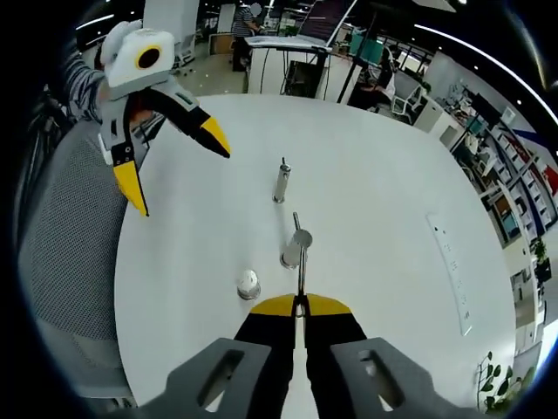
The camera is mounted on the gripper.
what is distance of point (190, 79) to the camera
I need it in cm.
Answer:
213.0 centimetres
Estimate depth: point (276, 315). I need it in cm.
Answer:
8.2 centimetres
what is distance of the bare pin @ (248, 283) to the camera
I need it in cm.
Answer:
18.3 centimetres
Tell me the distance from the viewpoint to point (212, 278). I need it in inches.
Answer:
7.6 inches
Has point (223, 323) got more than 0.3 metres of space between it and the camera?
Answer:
no
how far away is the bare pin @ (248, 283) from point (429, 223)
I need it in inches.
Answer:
14.9 inches
